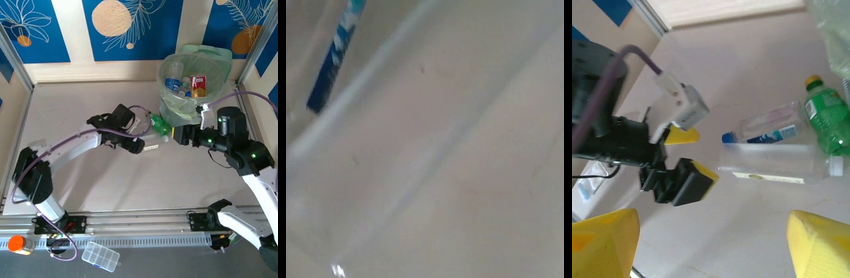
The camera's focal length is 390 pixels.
Operator: depth from camera for the surface at 512,255
Answer in cm. A rough figure will do.
Robot: From the viewpoint of this photo, the surface at 512,255 is 22cm away.
Operator: How far back from the lens is the surface at 451,184 (cm)? A rough figure will do.
Robot: The camera is separated from the surface at 451,184 by 22cm.
Operator: I want to know how far the surface at 501,248 is from the camera. Answer in cm. A rough figure will do.
Robot: The surface at 501,248 has a depth from the camera of 22cm.
Operator: Give me the depth of the surface at 536,262. Answer in cm. A rough figure will do.
Robot: The distance from the camera to the surface at 536,262 is 23cm.
Operator: Does the camera see the surface at 399,244 from a shorter distance than the surface at 316,25?
Robot: No
